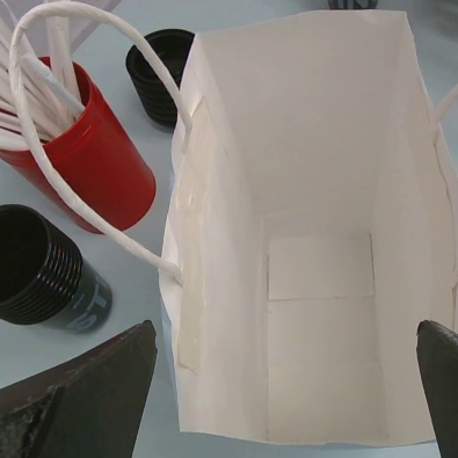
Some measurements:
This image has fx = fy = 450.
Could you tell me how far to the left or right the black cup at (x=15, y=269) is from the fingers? Approximately 24.6 cm left.
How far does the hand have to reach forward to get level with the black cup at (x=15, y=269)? Looks like 18.8 cm.
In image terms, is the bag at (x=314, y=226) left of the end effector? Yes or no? No
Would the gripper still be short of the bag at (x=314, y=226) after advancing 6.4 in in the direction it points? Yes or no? Yes
